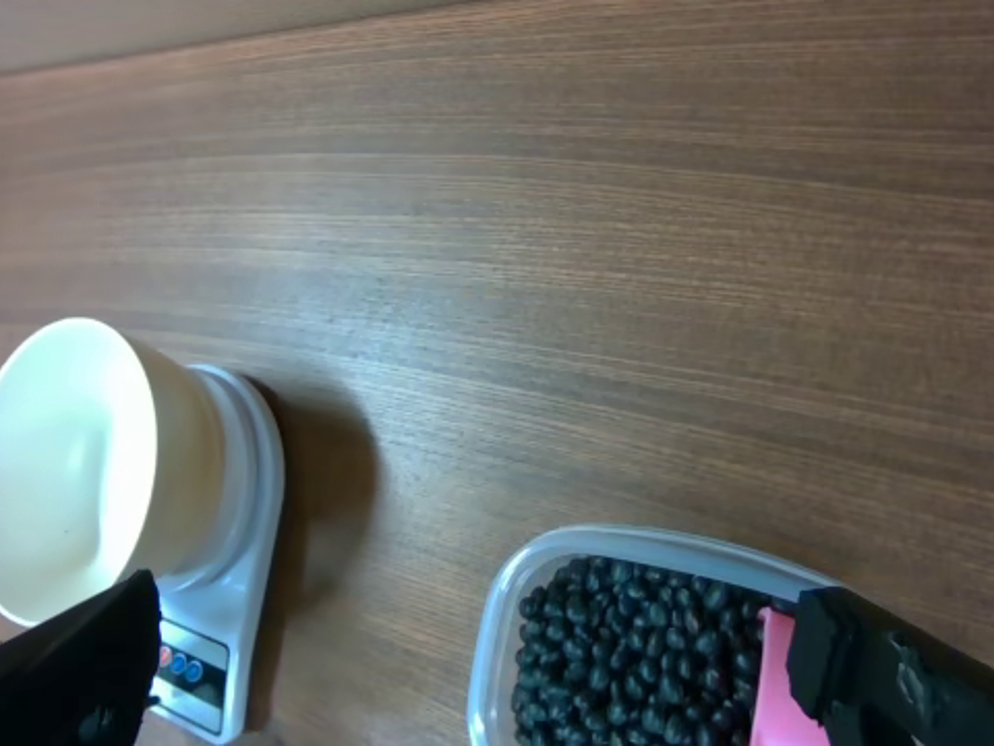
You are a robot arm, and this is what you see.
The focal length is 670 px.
Q: whats the distance gripper tips -> the scale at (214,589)
No need to be exact. Say it as you would aloud.
A: thirty-six centimetres
